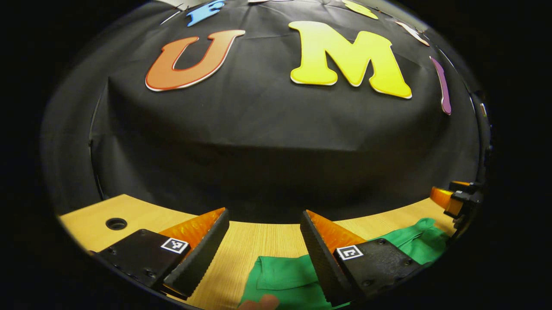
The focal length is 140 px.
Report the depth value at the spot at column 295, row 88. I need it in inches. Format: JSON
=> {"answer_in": 9.7}
